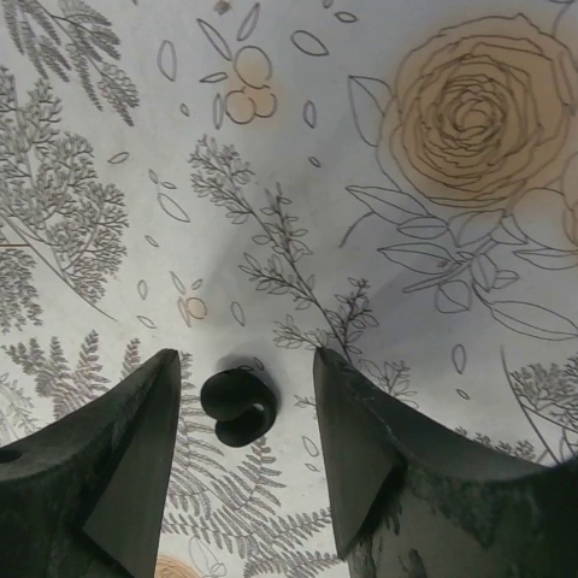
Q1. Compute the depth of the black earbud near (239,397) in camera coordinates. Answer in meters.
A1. About 0.159 m.

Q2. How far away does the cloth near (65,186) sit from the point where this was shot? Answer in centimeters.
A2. About 16.0 cm.

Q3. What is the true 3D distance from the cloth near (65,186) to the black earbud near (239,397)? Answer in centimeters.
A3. About 8.4 cm.

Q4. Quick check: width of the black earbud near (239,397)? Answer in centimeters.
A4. About 2.0 cm.

